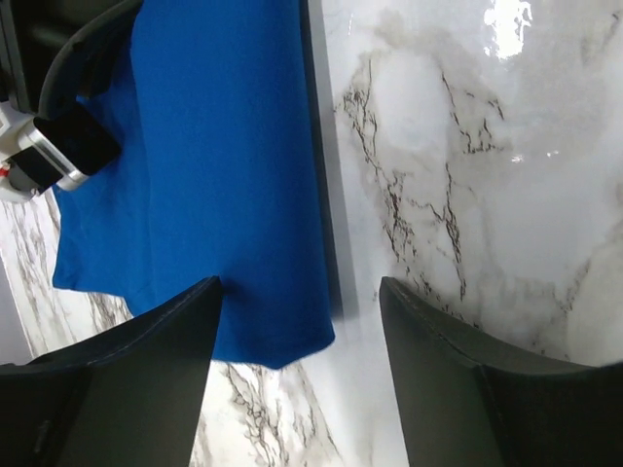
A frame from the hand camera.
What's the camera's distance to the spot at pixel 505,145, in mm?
Depth: 116 millimeters.

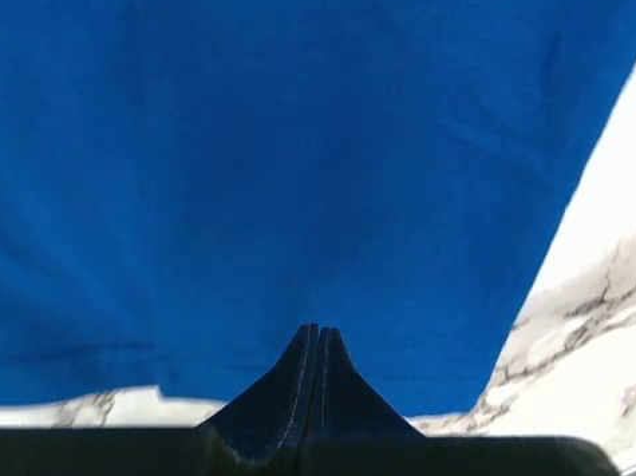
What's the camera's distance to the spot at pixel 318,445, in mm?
Depth: 32 millimeters.

